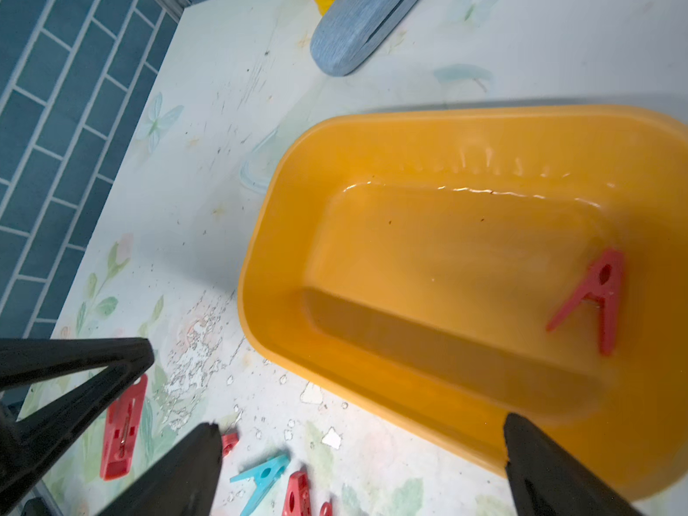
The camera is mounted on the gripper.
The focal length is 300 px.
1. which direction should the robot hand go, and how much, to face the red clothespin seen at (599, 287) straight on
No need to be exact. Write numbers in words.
Right: one hundred thirty-nine millimetres; up: one millimetre
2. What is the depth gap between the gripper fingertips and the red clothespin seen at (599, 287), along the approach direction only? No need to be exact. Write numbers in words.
Eighty-three millimetres
